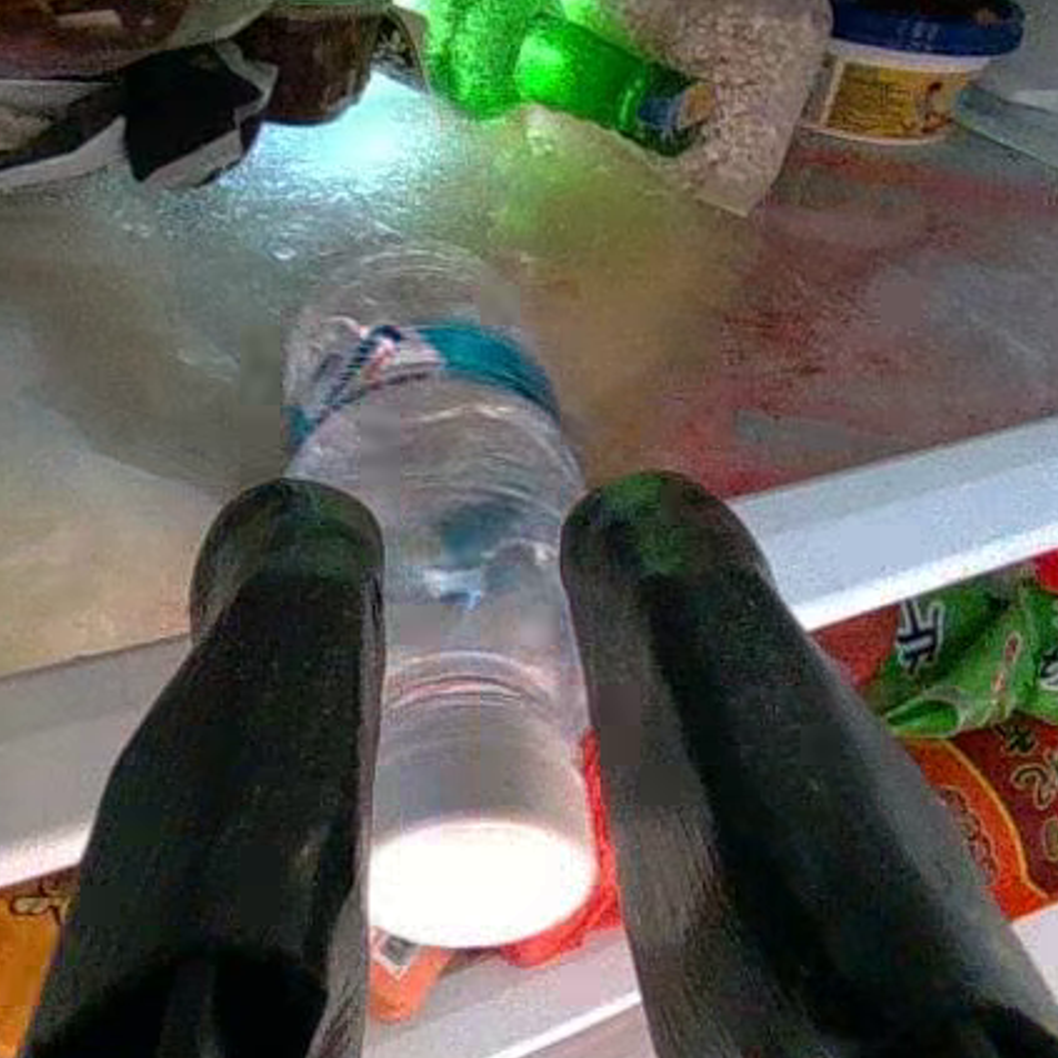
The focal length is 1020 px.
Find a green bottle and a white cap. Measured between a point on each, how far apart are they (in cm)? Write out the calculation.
Green bottle: at (496, 41), depth ~ 38.1 cm
White cap: at (481, 804), depth ~ 11.0 cm
Gap in the image plane ~ 20.1 cm
Depth gap = 38.1 - 11.0 = 27.1 cm
Distance = sqrt(gap in the image plane**2 + depth gap**2) = sqrt(20.1**2 + 27.1**2) = 33.7 cm
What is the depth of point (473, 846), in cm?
11.1
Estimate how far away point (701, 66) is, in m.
0.361
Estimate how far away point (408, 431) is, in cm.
16.3
